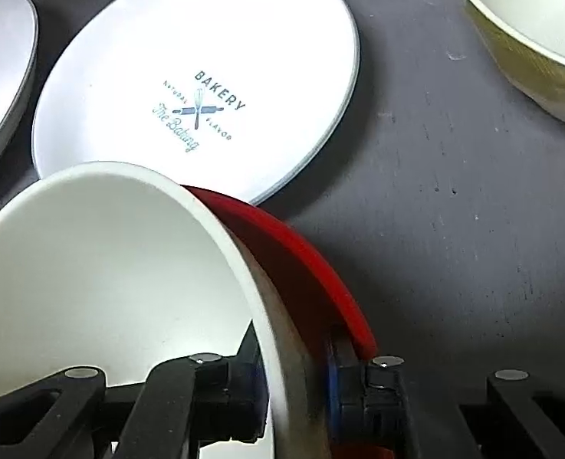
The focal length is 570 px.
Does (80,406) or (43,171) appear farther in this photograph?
(43,171)

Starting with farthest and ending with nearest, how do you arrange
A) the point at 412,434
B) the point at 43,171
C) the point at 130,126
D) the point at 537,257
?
the point at 130,126 → the point at 43,171 → the point at 537,257 → the point at 412,434

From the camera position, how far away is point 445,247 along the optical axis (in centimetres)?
22.9

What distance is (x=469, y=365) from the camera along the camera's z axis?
8.14 inches

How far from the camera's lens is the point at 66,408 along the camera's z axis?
7.9 cm

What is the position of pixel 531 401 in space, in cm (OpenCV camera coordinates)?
(3.8, 2.6, 7.8)

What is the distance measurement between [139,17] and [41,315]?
19.7cm

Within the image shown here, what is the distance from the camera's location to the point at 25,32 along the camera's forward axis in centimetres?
32.5

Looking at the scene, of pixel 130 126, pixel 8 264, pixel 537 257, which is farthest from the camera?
pixel 130 126

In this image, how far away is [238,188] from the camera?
0.838 feet

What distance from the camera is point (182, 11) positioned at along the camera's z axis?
11.97 inches

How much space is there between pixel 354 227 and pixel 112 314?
0.109 meters

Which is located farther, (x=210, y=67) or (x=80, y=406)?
(x=210, y=67)

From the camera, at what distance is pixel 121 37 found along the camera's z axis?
30.5cm

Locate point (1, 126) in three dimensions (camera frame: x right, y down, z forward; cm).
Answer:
(-15.5, -5.5, 28.5)

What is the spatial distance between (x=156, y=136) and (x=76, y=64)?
6.9cm

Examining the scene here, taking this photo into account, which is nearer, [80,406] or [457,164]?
[80,406]

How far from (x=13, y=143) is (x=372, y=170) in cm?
22.4

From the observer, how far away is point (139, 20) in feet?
1.002

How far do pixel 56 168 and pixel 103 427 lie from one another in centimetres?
21.1

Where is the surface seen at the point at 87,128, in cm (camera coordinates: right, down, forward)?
(-10.5, -5.4, 29.3)

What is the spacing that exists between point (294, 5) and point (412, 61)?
6.6 centimetres

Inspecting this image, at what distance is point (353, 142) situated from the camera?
26.0cm
